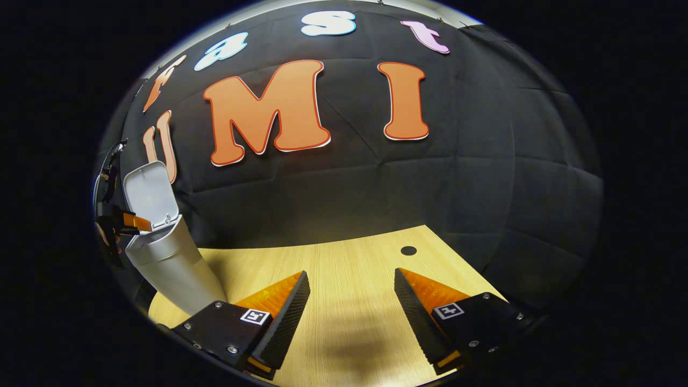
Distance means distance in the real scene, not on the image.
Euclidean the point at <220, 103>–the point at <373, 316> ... 835 mm
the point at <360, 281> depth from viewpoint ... 456 mm
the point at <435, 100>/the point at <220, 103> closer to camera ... The point at <220, 103>
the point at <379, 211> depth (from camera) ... 658 mm
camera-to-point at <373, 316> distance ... 319 mm
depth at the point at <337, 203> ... 613 mm
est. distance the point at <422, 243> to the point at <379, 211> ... 230 mm
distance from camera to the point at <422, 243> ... 611 mm
